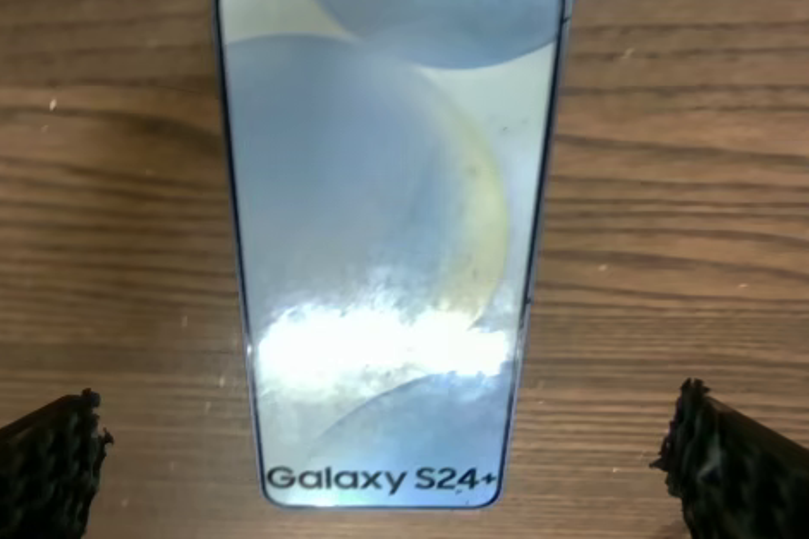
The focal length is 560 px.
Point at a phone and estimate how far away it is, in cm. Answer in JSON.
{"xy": [390, 52], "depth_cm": 12.1}
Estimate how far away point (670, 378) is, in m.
0.167
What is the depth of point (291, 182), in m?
0.132
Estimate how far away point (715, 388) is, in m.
0.169
